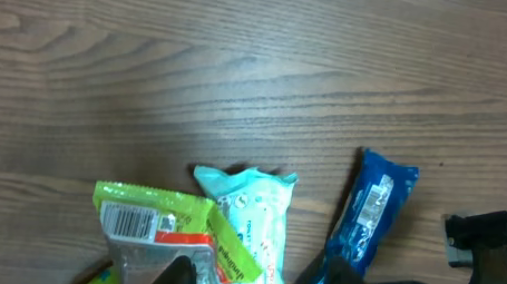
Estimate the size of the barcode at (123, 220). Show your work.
Real size: about 3.6 cm
Edge pixels: (101, 217), (156, 226)
Apparent size = sqrt((156 - 101)^2 + (226 - 217)^2) = 56 px
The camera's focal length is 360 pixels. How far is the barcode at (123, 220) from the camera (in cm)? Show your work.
Distance = focal length * real size / apparent size = 360 * 3.6 / 56 = 23.1 cm
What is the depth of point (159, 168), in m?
0.31
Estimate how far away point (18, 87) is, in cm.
28.2
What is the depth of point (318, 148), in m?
0.34
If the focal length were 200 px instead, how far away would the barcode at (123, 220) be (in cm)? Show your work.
Distance = focal length * real size / apparent size = 200 * 3.6 / 56 = 12.9 cm
